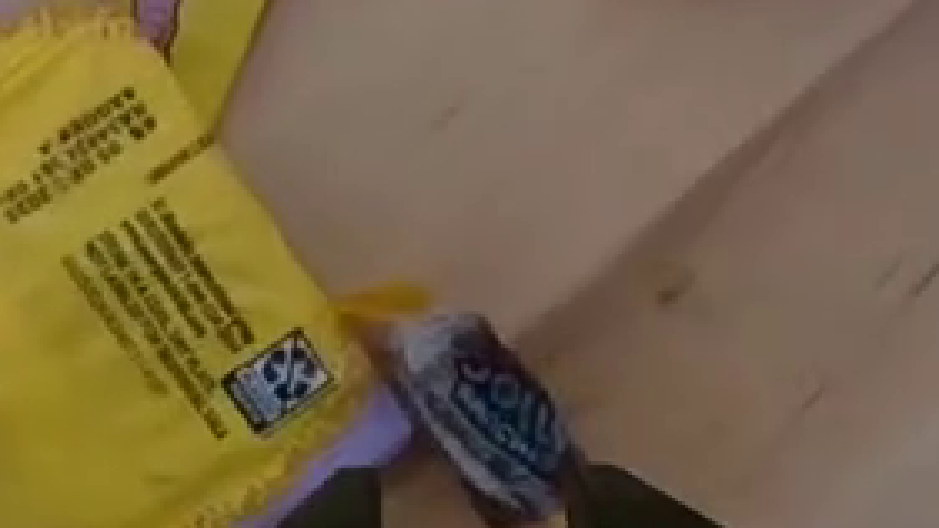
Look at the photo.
Width across the small purple sweet, please. Measure in centimetres. -> The real width of the small purple sweet is roughly 1.5 centimetres.
Along whichever side is longest, how long is the small purple sweet? Measure in centimetres. -> At full length, the small purple sweet measures close to 3.0 centimetres.
At what distance from the camera does the small purple sweet appear? Measure in centimetres. -> From the lens, the small purple sweet is about 13.7 centimetres away.
